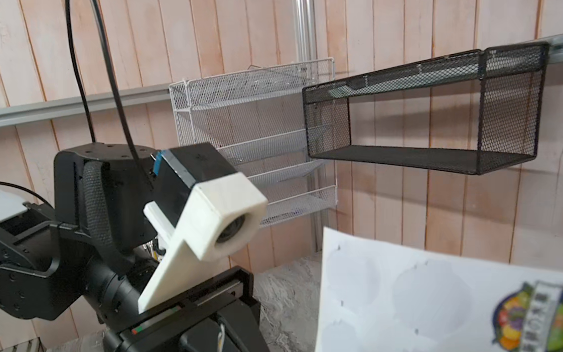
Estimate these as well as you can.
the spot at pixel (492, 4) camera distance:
0.56 m.
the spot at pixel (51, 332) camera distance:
0.62 m.
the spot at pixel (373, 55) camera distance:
0.73 m.
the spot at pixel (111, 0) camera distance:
0.66 m.
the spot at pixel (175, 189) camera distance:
0.14 m.
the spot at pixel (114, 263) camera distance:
0.20 m.
